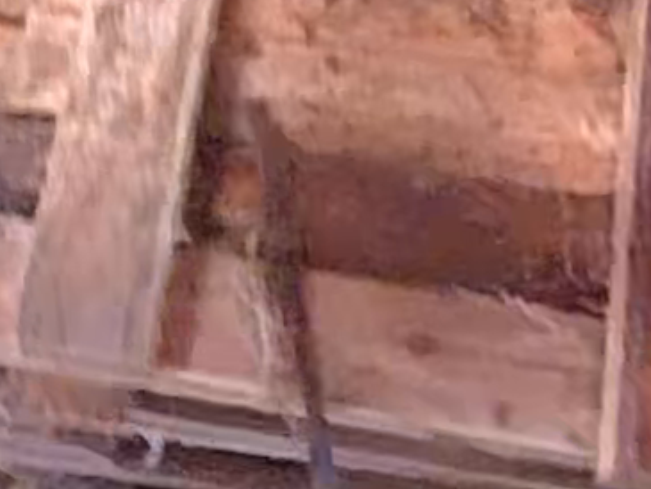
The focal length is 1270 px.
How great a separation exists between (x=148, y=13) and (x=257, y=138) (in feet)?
0.28

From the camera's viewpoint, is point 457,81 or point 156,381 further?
point 457,81

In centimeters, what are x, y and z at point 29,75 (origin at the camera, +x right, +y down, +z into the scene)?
(-15.6, -8.9, 65.3)

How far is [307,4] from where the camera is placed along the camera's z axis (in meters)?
0.68

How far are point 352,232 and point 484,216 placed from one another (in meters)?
0.07

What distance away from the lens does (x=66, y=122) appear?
0.60 meters

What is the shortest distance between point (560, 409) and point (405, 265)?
9.8 cm

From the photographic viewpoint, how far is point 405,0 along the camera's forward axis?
0.68m

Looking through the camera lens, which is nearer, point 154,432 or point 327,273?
point 327,273

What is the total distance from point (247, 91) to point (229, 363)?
0.478 ft

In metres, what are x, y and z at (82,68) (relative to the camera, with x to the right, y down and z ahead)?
(-0.120, -0.087, 0.615)

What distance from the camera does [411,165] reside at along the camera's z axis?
652mm

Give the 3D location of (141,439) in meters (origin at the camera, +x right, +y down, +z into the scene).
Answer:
(-0.103, 0.109, 0.706)

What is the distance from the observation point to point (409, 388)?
23.93 inches

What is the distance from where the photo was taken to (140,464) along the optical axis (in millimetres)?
698

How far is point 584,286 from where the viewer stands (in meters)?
0.63

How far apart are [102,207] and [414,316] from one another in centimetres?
15.9

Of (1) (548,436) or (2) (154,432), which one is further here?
(2) (154,432)

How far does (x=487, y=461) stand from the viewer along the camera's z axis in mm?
657

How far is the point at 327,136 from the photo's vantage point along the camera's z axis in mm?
650

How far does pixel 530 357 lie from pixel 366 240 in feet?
0.31
